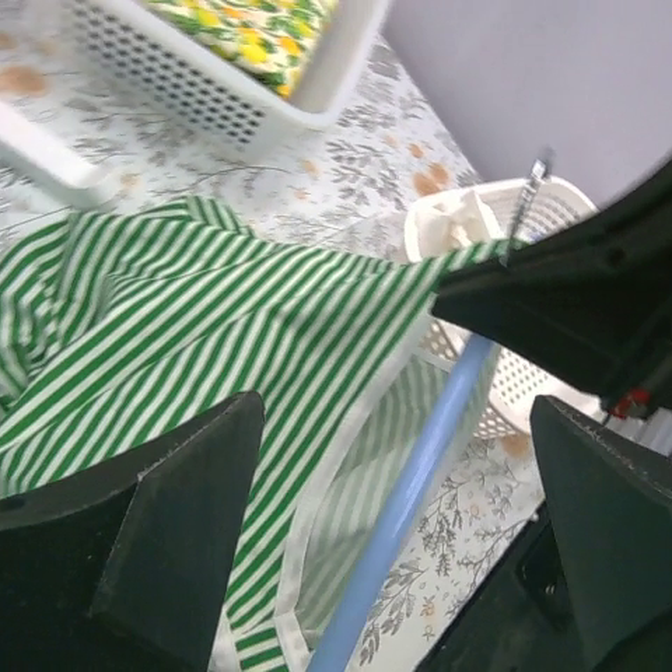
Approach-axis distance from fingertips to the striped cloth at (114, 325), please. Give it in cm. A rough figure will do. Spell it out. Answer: Thirteen centimetres.
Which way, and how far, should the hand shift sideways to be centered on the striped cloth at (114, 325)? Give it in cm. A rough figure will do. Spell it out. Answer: Sixteen centimetres to the left.
